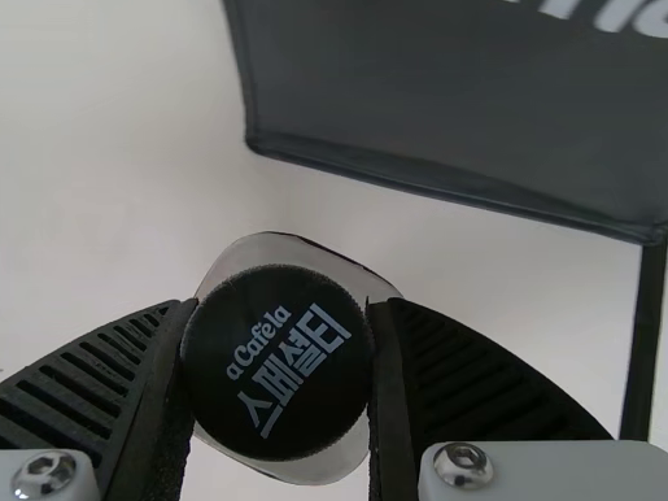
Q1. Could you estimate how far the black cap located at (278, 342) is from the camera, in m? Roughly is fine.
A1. 0.09 metres

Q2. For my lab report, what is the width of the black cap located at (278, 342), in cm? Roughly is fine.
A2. 4 centimetres

